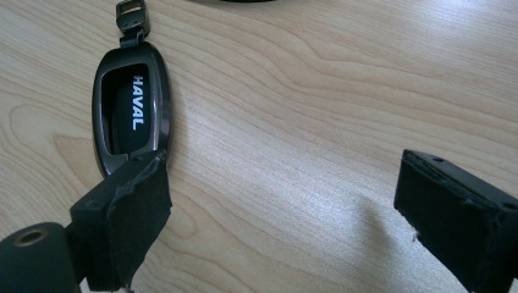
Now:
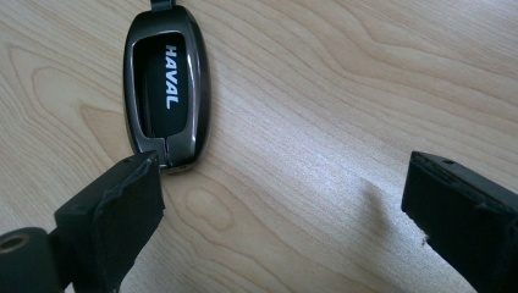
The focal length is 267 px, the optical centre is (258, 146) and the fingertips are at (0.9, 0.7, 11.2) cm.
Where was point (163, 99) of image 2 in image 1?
[129, 122]
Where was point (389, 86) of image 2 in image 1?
[335, 94]
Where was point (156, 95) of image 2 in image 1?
[124, 119]
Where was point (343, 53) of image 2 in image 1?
[294, 70]
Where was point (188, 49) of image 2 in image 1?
[152, 76]
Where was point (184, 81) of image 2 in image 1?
[147, 103]
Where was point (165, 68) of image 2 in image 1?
[132, 95]
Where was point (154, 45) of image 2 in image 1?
[123, 77]
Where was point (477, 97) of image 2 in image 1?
[413, 97]
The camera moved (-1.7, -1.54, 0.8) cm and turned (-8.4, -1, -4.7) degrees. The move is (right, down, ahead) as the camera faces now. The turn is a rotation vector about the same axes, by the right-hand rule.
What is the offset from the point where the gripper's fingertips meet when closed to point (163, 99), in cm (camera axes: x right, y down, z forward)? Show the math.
In image 1: (129, 122)
Lens distortion: small
Corrected for the turn = (129, 122) rotated by (8.4, 1, 4.7) degrees = (135, 71)
Disparity in x = 135 - 163 = -28 px
Pixels from centre = 135 - 258 = -123 px
Depth = (focal length · move right - pixels from centre · move ahead) / disparity = (267 · (-1.7) - (-123) · 0.8) / (-28) = (-453.9 - (-98.4)) / (-28) = -355.5 / (-28) = 12.7 cm
Right of the camera = (x - centre x) · depth / focal length = (163 - 258) · 12.7 / 267 = -4.5 cm
Down from the camera = (y - centre y) · depth / focal length = (99 - 146) · 12.7 / 267 = -2.2 cm
Offset = (right, down, depth) - fingertips = (-4.5, -2.2, 12.7) - (0.9, 0.7, 11.2) = (-5.4, -2.9, 1.5) cm
Between the fingers? no
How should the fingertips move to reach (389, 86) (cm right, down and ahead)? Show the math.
In image 1: (335, 94)
Lens distortion: small
Corrected for the turn = (335, 94) rotated by (8.4, 1, 4.7) degrees = (349, 59)
Disparity in x = 349 - 389 = -40 px
Pixels from centre = 349 - 258 = 91 px
Depth = (focal length · move right - pixels from centre · move ahead) / disparity = (267 · (-1.7) - 91 · 0.8) / (-40) = (-453.9 - 72.8) / (-40) = -526.7 / (-40) = 13.2 cm
Right of the camera = (x - centre x) · depth / focal length = (389 - 258) · 13.2 / 267 = 6.5 cm
Down from the camera = (y - centre y) · depth / focal length = (86 - 146) · 13.2 / 267 = -3.0 cm
Offset = (right, down, depth) - fingertips = (6.5, -3.0, 13.2) - (0.9, 0.7, 11.2) = (5.6, -3.7, 2.0) cm
Between the fingers? no
